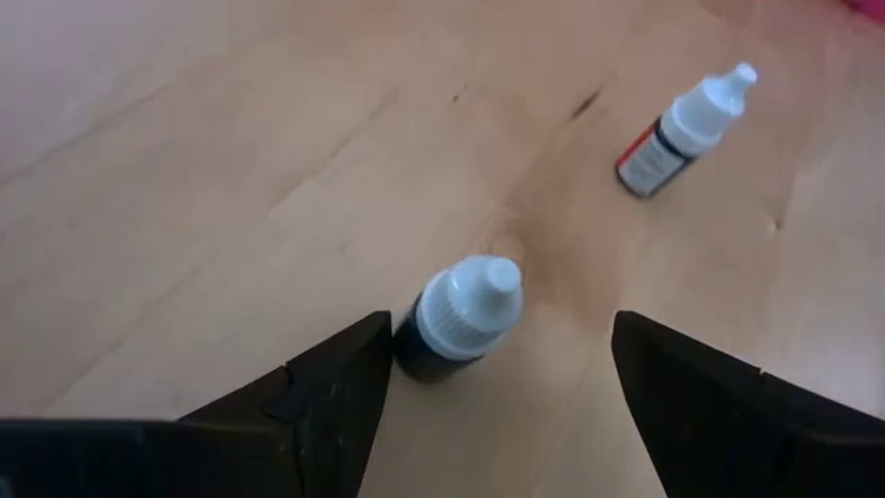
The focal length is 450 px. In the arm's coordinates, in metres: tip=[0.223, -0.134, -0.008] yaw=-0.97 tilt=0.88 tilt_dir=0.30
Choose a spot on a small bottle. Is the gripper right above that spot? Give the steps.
Small bottle: at (686, 130)
Going straight down, the gripper lands at: (477, 338)
Offset right in the picture: about 0.053 m
Offset up in the picture: about 0.058 m
Picture right, in the arm's axes = (cos(yaw), sin(yaw)) = (cos(-0.97), sin(-0.97)) = (0.565, -0.825)
Picture up, in the arm's axes = (-sin(yaw), cos(yaw)) = (0.825, 0.565)
Move = offset right * picture right + offset up * picture up = 0.053 * (0.565, -0.825) + 0.058 * (0.825, 0.565) = (0.078, -0.011) m
Goal = tip + move = (0.223, -0.134) + (0.078, -0.011) = (0.301, -0.145) m
Length of the move = sqrt(0.078^2 + (-0.011)^2) = 0.079 m
Lined up (within 0.02 m)? 0.079 >= 0.02, so no
